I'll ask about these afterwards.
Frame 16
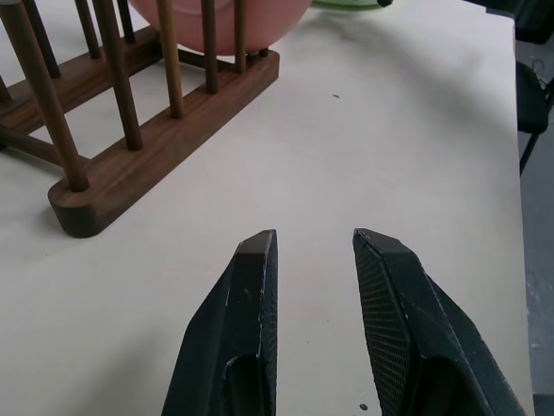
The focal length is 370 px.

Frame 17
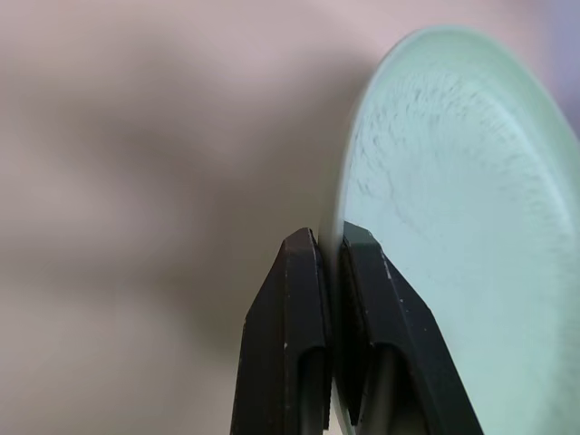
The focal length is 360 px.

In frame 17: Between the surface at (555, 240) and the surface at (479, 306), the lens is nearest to the surface at (479, 306).
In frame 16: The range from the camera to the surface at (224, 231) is 18.5 cm.
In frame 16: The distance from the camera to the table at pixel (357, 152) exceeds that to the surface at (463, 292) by 7.3 cm.
